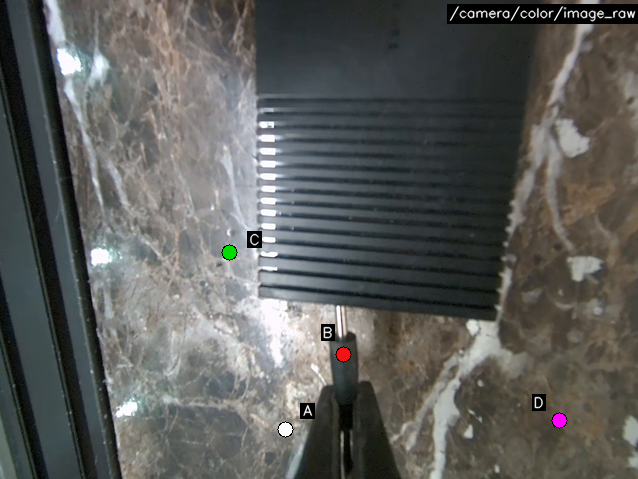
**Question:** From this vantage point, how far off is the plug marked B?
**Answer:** 3.0 inches.

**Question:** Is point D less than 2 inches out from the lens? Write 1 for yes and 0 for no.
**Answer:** 0

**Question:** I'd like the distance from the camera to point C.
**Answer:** 4.5 inches.

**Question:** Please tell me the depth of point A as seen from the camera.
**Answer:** 4.9 inches.

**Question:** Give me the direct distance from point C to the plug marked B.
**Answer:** 2.4 inches.

